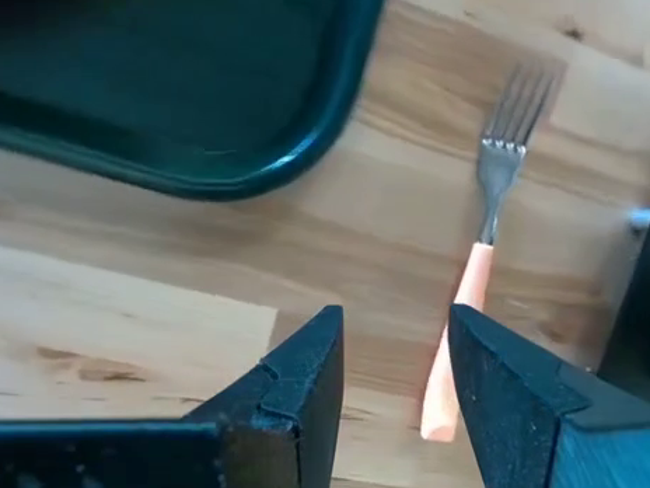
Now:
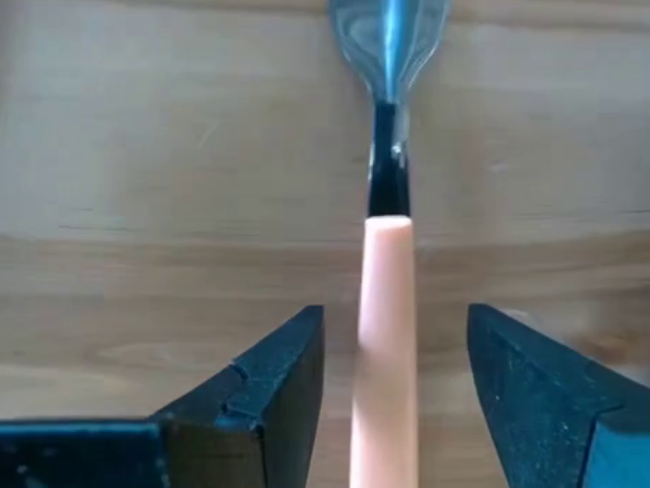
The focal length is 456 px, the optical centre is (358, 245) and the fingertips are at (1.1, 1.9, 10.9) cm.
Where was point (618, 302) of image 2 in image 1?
[563, 309]
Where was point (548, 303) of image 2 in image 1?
[535, 302]
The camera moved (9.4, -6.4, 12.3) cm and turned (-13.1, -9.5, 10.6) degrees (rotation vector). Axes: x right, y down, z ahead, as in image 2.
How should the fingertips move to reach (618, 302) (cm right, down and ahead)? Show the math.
In image 1: (563, 309)
Lens distortion: small
Without the rotation = (563, 309) rotated by (13.1, 9.5, -10.6) degrees = (662, 155)
Parallax in y = 155 - 302 = -147 px
Pixels from centre = 155 - 245 = -90 px
Depth = (focal length × move down - pixels from centre × move ahead) / parallax = (456 × (-6.4) - (-90) × 12.3) / (-147) = (-2918.4 - (-1107)) / (-147) = -1811.4 / (-147) = 12.3 cm
Right of the camera = (x - centre x) × depth / focal length = (618 - 358) × 12.3 / 456 = 7.0 cm
Down from the camera = (y - centre y) × depth / focal length = (302 - 245) × 12.3 / 456 = 1.5 cm
From the fingertips = (right, down, depth) - fingertips = (7.0, 1.5, 12.3) - (1.1, 1.9, 10.9) = (5.9, -0.4, 1.4) cm
Would closing now pinch that exact spot? no
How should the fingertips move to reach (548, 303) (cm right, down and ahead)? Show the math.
In image 1: (535, 302)
Lens distortion: small
Without the rotation = (535, 302) rotated by (13.1, 9.5, -10.6) degrees = (629, 154)
Parallax in y = 154 - 303 = -149 px
Pixels from centre = 154 - 245 = -91 px
Depth = (focal length × move down - pixels from centre × move ahead) / parallax = (456 × (-6.4) - (-91) × 12.3) / (-149) = (-2918.4 - (-1119.3)) / (-149) = -1799.1 / (-149) = 12.1 cm
Right of the camera = (x - centre x) × depth / focal length = (548 - 358) × 12.1 / 456 = 5.0 cm
Down from the camera = (y - centre y) × depth / focal length = (303 - 245) × 12.1 / 456 = 1.5 cm
From the fingertips = (right, down, depth) - fingertips = (5.0, 1.5, 12.1) - (1.1, 1.9, 10.9) = (3.9, -0.4, 1.2) cm
Would closing now pinch that exact spot? maybe
